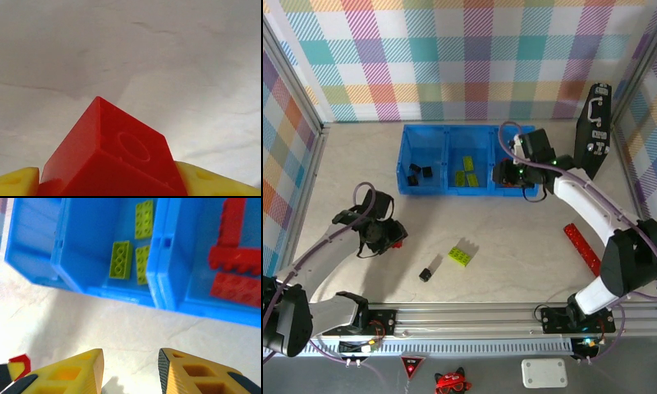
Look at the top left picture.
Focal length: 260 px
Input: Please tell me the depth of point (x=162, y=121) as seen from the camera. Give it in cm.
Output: 16.8 cm
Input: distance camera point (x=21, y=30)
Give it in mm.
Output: 117 mm
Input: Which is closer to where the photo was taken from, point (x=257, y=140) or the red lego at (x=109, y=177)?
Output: the red lego at (x=109, y=177)
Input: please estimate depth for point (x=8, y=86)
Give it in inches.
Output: 4.9 in
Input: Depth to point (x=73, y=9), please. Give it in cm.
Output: 12.3 cm
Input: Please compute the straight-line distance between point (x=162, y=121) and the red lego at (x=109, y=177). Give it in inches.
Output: 4.0 in
